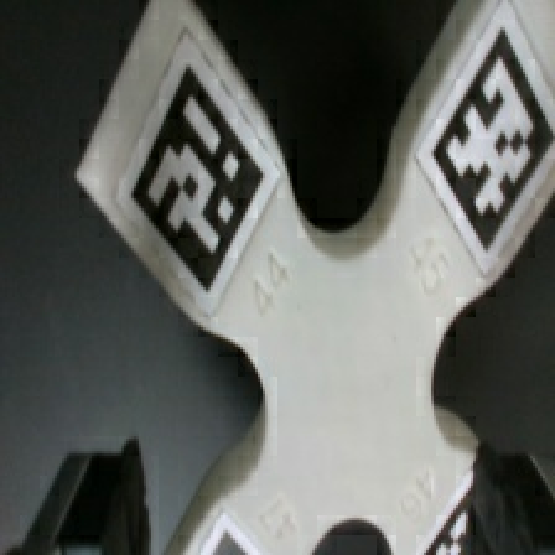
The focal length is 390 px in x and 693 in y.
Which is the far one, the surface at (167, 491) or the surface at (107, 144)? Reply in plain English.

Of the two, the surface at (167, 491) and the surface at (107, 144), the farther is the surface at (167, 491).

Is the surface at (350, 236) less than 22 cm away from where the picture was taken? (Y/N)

Y.

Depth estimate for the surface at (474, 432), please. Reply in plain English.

The camera's distance to the surface at (474, 432) comes out to 14.8 cm.

